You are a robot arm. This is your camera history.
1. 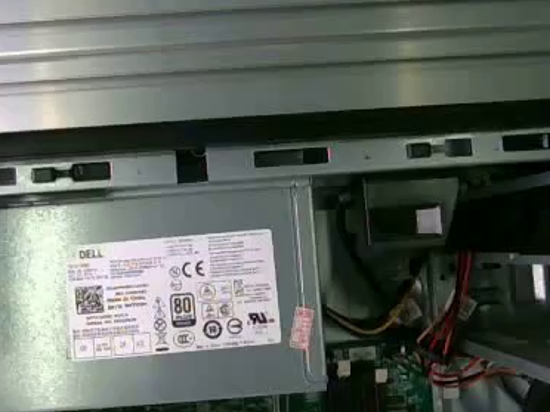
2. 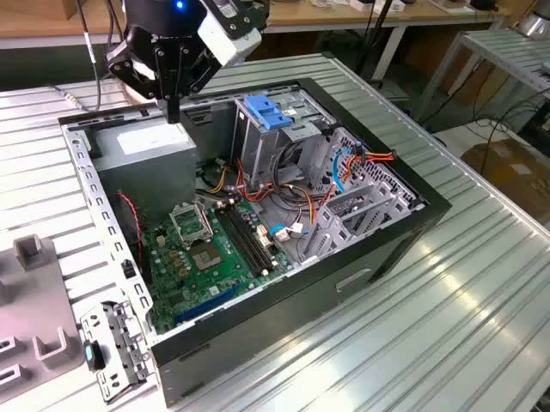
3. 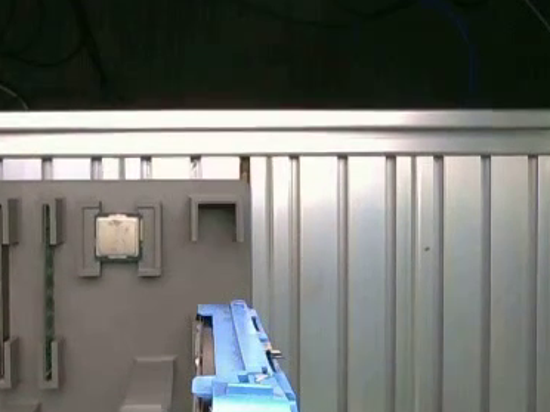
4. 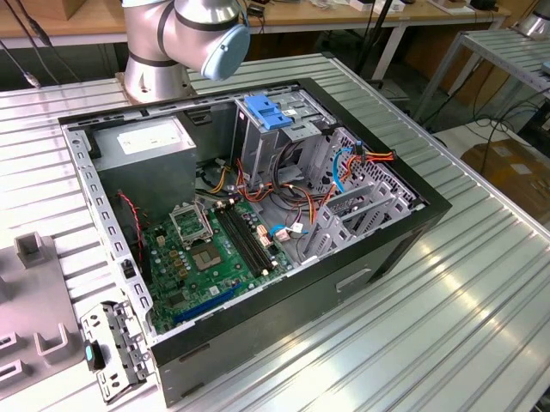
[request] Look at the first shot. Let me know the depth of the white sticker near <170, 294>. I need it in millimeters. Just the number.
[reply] 212
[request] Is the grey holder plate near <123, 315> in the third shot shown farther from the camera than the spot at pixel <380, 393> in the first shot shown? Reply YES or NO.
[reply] YES
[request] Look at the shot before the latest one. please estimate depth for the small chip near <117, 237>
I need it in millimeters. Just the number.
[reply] 440
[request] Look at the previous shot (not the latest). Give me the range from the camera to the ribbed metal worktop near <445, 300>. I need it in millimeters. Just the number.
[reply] 500
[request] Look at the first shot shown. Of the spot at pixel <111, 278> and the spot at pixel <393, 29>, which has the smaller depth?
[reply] spot at pixel <111, 278>
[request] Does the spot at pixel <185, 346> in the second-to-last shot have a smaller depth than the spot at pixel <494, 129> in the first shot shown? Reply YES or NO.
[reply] NO
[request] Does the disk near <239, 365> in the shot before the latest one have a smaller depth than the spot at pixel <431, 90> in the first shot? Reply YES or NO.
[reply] YES
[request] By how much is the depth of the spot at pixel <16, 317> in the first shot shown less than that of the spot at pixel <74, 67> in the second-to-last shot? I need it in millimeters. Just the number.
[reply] 1066
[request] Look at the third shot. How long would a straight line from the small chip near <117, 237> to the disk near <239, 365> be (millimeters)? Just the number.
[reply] 299
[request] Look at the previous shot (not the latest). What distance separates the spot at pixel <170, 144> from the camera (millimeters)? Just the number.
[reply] 467
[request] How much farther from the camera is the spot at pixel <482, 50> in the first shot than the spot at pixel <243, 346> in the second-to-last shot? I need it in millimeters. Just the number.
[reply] 233
